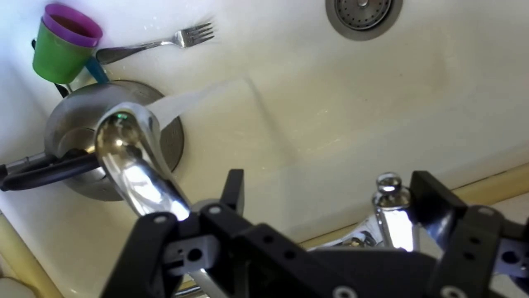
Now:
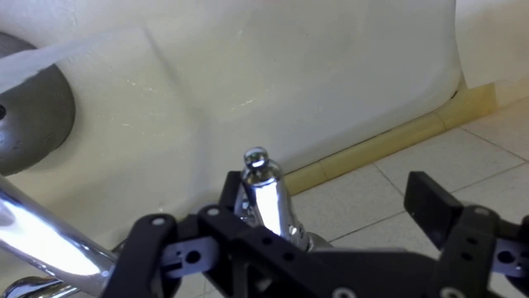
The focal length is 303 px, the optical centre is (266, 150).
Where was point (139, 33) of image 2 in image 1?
[243, 81]
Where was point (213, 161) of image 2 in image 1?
[303, 197]
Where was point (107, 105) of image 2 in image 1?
[210, 142]
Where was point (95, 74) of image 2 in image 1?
[203, 115]
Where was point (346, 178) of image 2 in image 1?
hidden
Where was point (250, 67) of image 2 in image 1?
[340, 110]
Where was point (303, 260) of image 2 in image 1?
on the gripper
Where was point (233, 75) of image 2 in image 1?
[323, 117]
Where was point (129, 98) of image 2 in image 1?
[229, 136]
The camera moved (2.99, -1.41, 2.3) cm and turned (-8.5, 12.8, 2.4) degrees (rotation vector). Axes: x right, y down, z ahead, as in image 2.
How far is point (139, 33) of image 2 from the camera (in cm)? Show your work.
Same point in image 1: (243, 81)
Lens distortion: small
Without the rotation = (243, 81) rotated by (8.5, -12.8, -2.4) degrees = (165, 30)
Shift in x = 165 - 139 = 26 px
Pixels from centre = 165 - 266 = -101 px
Depth = (focal length * move right - pixels from centre * move ahead) / shift = (303 * 2.99 - (-101) * 2.3) / 26 = (905.97 - (-232.3)) / 26 = 1138.27 / 26 = 43.8 cm
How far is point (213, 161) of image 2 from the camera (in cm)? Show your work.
Same point in image 1: (303, 197)
Lens distortion: small
Without the rotation = (303, 197) rotated by (8.5, -12.8, -2.4) degrees = (236, 151)
Shift in x = 236 - 213 = 23 px
Pixels from centre = 236 - 266 = -30 px
Depth = (focal length * move right - pixels from centre * move ahead) / shift = (303 * 2.99 - (-30) * 2.3) / 23 = (905.97 - (-69)) / 23 = 974.97 / 23 = 42.4 cm
